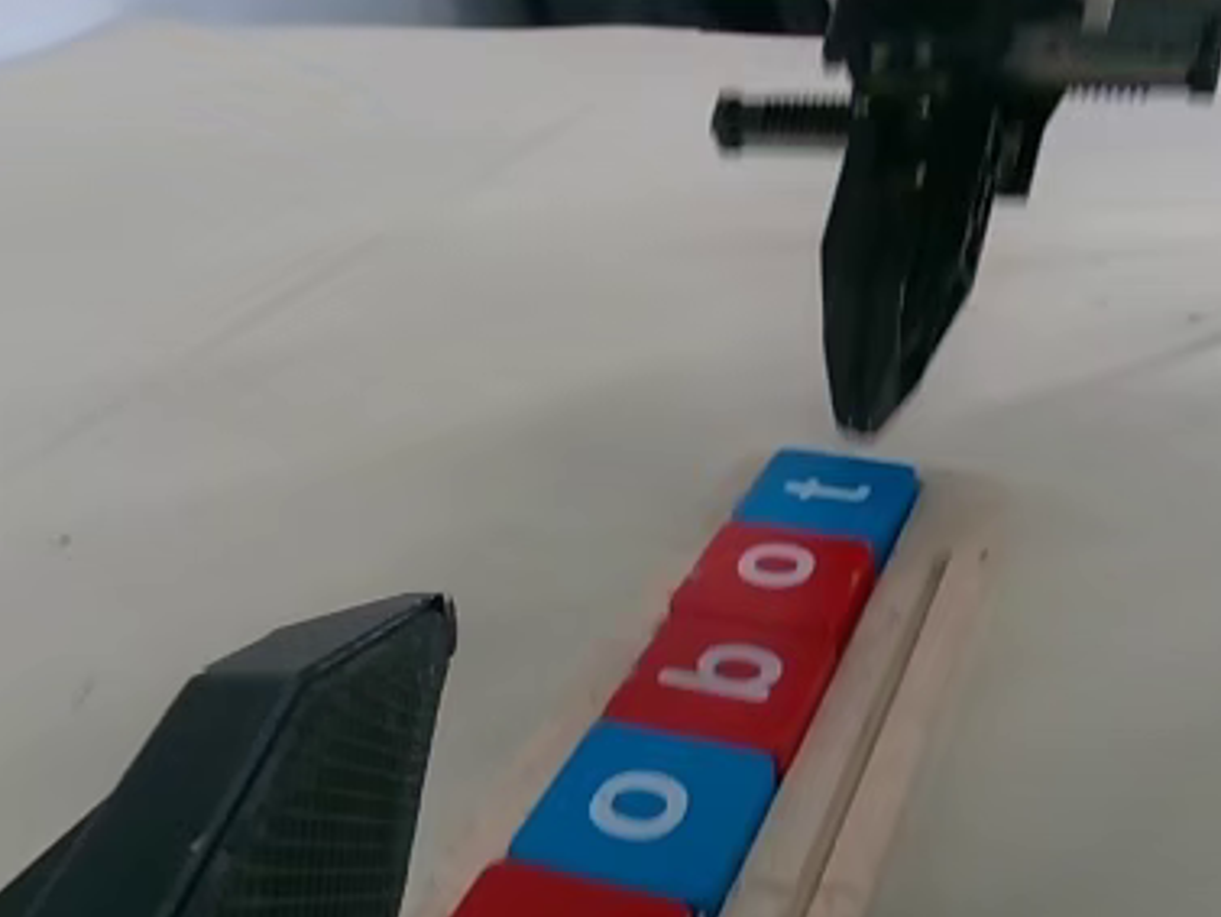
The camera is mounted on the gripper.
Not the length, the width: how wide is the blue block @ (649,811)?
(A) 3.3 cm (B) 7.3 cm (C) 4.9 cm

A

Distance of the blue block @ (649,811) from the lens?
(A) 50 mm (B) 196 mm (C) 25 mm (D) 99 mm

B

